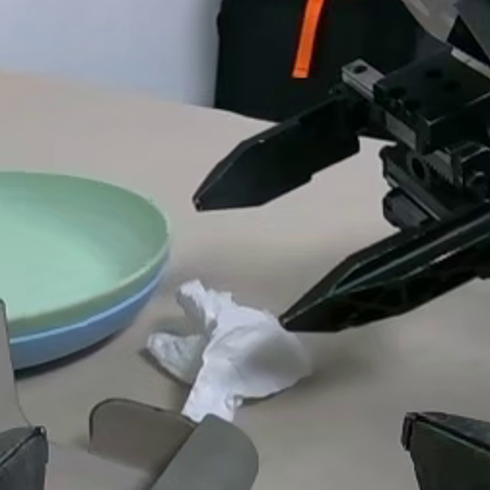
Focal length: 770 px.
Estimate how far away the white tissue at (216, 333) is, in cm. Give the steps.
Real span ≈ 5.3 cm
Edges: (188, 282), (253, 397)
Span in the image = √((253 - 188)² + (397 - 282)²) = 132 px
Depth = focal length · real span / span in the image = 770 · 5.3 / 132 = 30.9 cm
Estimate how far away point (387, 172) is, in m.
0.302
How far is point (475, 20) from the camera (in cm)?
22.7
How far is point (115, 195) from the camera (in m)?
0.391
